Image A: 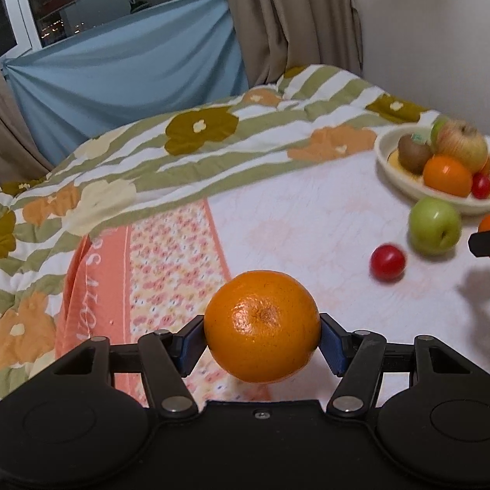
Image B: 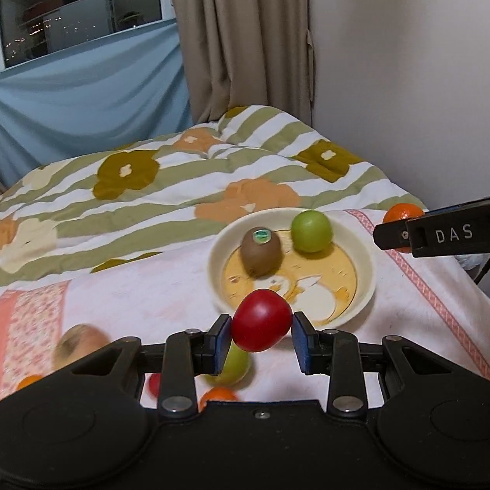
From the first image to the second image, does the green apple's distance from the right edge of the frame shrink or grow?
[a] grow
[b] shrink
a

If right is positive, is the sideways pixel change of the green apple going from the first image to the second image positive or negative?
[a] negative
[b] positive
a

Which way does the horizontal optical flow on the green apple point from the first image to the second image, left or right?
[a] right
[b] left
b

